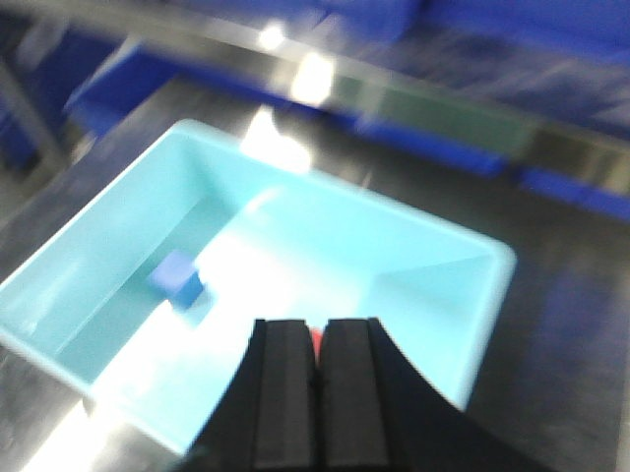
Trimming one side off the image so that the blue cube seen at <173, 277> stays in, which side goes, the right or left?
right
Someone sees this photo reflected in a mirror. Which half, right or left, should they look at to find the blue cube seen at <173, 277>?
right
